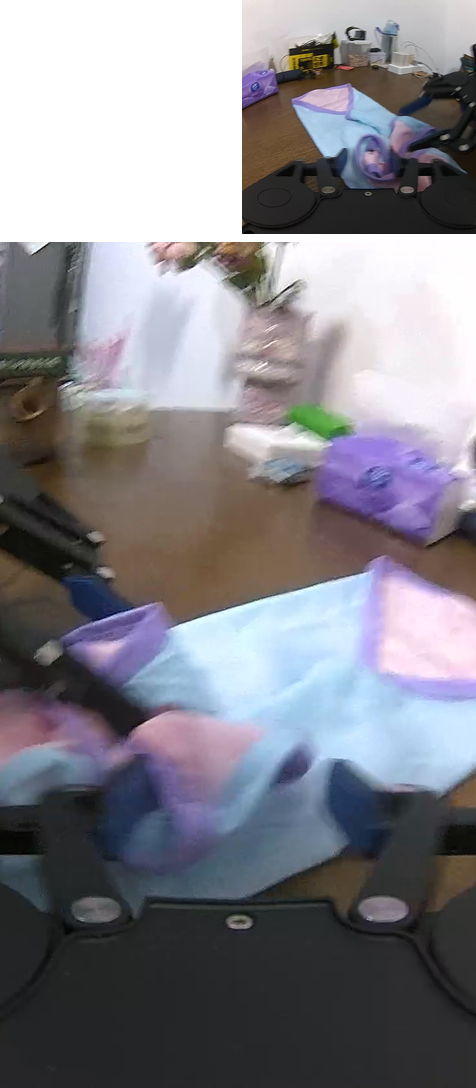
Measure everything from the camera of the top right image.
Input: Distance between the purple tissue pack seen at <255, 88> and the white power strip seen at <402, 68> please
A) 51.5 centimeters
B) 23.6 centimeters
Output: A
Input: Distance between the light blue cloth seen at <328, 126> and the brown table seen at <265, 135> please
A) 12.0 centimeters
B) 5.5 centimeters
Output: A
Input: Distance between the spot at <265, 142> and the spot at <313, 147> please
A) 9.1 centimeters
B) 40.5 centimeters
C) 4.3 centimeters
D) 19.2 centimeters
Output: A
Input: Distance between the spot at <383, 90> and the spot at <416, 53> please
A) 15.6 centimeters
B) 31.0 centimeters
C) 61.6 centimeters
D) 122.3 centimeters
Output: C
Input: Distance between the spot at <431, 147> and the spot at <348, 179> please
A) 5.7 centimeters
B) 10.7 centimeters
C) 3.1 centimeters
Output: B
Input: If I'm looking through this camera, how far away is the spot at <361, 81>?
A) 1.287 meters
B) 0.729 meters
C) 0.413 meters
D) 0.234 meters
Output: C
